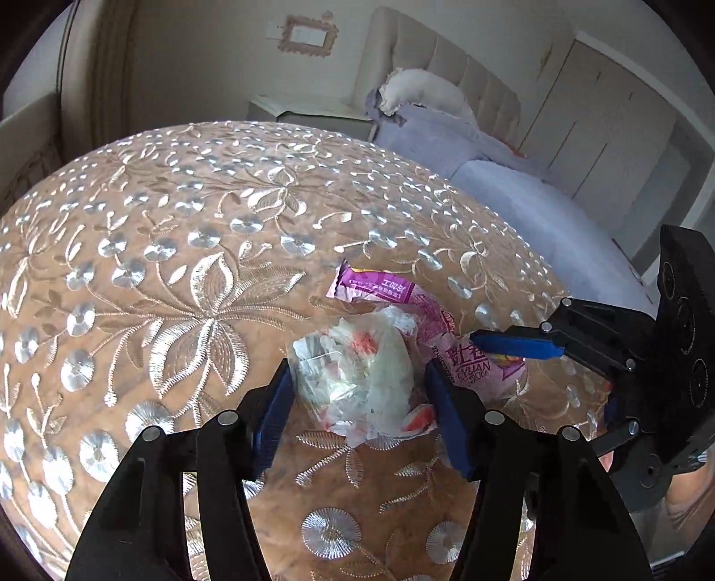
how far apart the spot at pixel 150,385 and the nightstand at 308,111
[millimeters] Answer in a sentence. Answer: Measured point to point, the spot at pixel 150,385 and the nightstand at 308,111 are 1064 millimeters apart.
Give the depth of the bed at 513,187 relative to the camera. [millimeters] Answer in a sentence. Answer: The bed at 513,187 has a depth from the camera of 788 millimeters.
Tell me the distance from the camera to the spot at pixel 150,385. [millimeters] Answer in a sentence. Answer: The distance between the lens and the spot at pixel 150,385 is 93 millimeters.
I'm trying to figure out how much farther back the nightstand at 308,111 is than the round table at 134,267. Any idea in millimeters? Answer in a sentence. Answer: Relative to the camera, the nightstand at 308,111 is deeper than the round table at 134,267 by 722 millimeters.
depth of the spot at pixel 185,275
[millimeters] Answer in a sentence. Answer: The distance from the camera to the spot at pixel 185,275 comes out to 138 millimeters.
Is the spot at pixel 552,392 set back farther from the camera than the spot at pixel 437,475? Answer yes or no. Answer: yes
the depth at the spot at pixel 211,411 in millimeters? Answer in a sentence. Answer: The spot at pixel 211,411 sits 98 millimeters from the camera.
